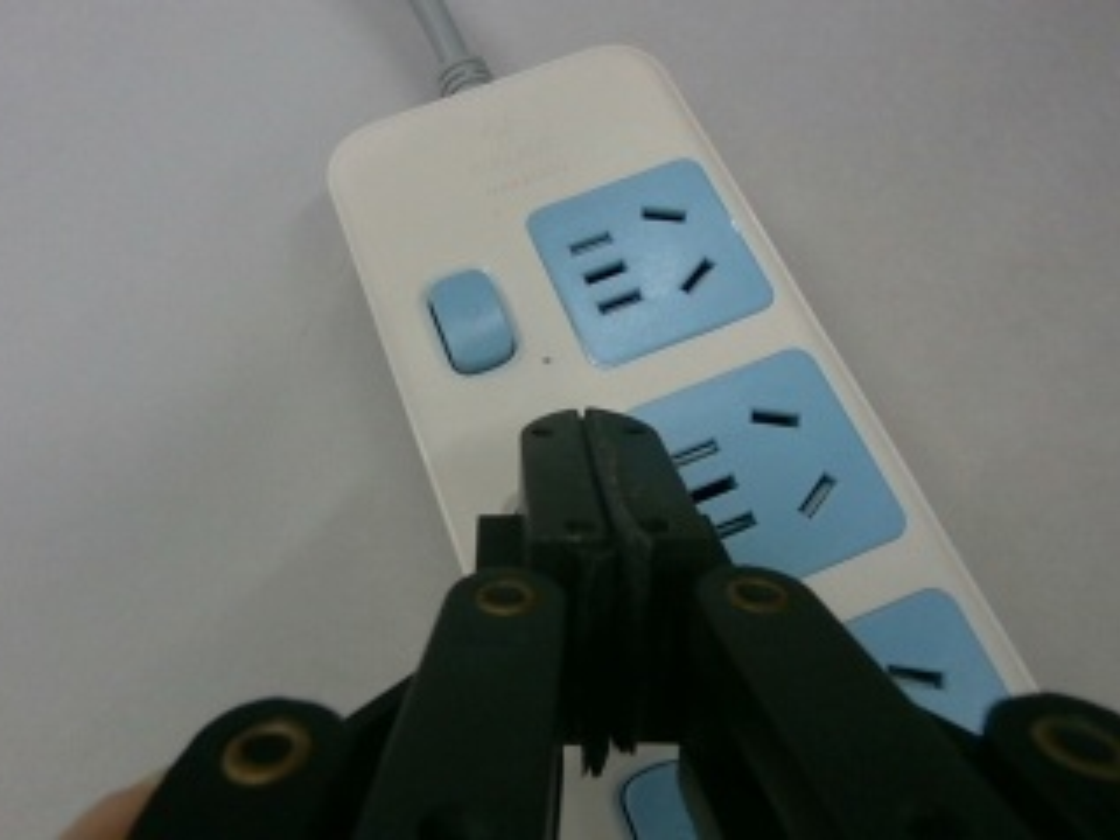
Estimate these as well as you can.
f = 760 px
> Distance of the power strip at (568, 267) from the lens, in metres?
Around 0.136 metres.
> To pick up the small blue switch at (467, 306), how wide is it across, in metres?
Around 0.012 metres.
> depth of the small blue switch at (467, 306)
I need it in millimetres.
Around 133 millimetres.
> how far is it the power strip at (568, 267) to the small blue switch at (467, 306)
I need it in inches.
Around 0.8 inches.
